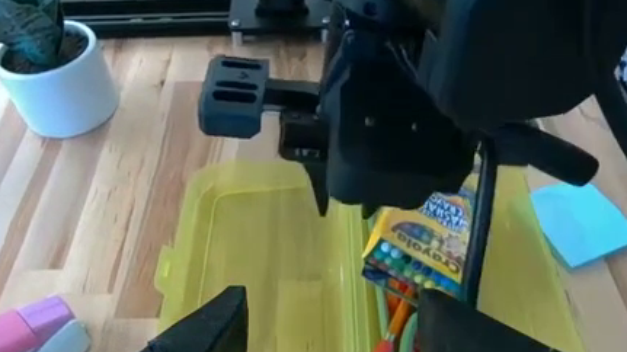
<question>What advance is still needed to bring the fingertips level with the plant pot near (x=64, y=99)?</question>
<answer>Approx. 14.3 inches.</answer>
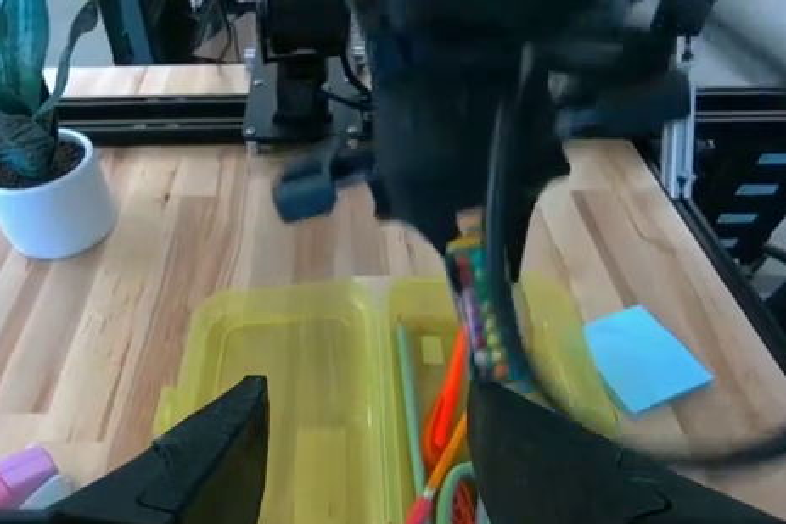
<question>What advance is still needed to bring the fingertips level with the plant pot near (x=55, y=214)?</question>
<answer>Approx. 14.2 inches.</answer>
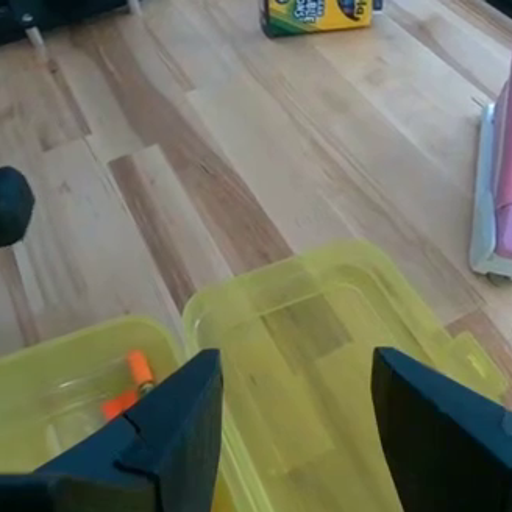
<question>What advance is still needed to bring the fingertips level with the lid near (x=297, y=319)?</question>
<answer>Approx. 7.9 inches.</answer>
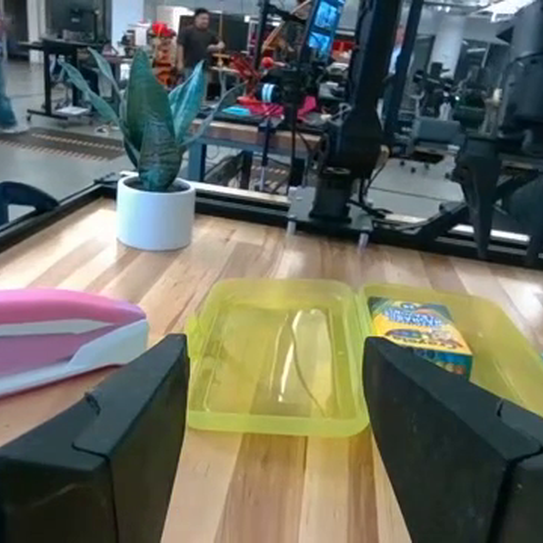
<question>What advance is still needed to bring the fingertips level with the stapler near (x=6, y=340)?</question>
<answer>Approx. 7.4 inches.</answer>
